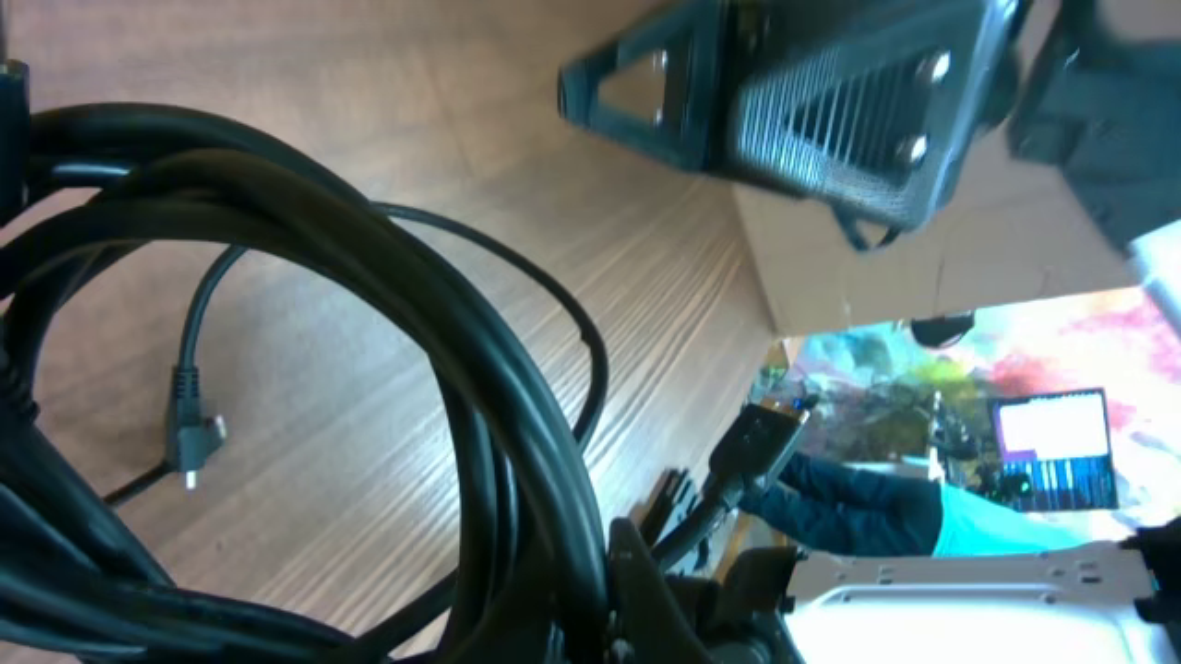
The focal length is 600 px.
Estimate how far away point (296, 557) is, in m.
0.309
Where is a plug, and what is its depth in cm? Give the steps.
Pixel: (194, 430)
Endpoints: (194, 488), (198, 372)
Span in pixels = √((198 - 194)² + (488 - 372)²) = 116 px
True span ≈ 5.4 cm
Distance = focal length × true span / span in pixels = 600 × 5.4 / 116 = 27.9 cm
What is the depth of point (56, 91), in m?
0.253
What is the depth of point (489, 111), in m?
0.466
